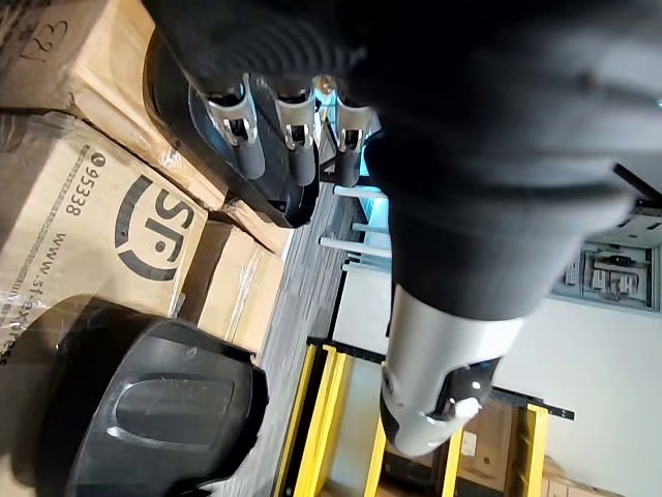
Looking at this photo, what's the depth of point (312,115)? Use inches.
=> 6.0 in
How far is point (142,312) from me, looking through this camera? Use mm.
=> 274 mm
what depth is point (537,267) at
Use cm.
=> 6.4 cm
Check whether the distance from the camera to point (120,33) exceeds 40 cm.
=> No
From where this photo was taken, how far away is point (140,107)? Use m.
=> 0.247 m
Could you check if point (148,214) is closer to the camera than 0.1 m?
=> No
